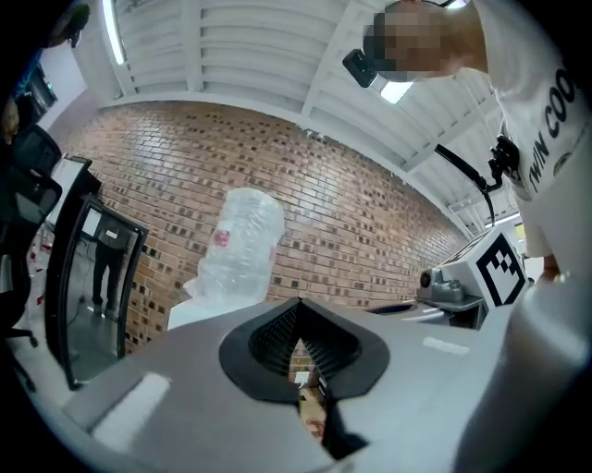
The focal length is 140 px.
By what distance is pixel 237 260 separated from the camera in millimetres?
410

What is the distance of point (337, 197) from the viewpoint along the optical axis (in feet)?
3.46

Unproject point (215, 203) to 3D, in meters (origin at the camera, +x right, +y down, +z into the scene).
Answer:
(-0.502, -0.191, 0.776)

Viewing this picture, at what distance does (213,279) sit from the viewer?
38.0cm

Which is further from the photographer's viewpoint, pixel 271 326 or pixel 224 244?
pixel 224 244

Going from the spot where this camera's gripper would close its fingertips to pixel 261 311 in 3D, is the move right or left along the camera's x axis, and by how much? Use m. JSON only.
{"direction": "left", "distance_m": 0.031}

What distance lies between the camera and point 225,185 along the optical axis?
2.700 ft

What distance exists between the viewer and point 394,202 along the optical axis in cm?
128.3

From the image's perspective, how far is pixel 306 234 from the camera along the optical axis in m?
0.90

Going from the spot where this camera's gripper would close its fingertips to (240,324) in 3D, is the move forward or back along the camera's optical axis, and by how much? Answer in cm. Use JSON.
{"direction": "back", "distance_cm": 4.8}

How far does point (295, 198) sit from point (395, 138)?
5.596 feet

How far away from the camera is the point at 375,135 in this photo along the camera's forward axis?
144.3 cm

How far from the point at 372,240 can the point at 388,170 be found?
40.84 inches

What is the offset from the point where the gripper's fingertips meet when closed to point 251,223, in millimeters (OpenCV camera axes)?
(-160, -91, 332)

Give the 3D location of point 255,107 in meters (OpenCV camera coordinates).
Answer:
(-0.431, -1.310, 1.105)

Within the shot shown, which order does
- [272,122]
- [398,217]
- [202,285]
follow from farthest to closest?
[398,217]
[272,122]
[202,285]

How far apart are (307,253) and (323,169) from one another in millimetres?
720

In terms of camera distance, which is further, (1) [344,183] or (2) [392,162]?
(2) [392,162]

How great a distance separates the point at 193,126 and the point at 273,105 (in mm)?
854

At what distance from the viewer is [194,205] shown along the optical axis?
2.407 feet

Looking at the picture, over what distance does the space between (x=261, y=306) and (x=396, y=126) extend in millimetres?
2184

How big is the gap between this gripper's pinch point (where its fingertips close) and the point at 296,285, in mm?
728

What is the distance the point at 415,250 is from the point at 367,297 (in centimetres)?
84.7

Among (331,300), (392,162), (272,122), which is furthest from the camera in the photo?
(392,162)

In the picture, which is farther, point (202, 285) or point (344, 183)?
point (344, 183)

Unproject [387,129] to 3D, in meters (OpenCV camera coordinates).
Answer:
(1.122, -1.321, 1.324)

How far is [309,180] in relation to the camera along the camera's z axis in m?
1.02
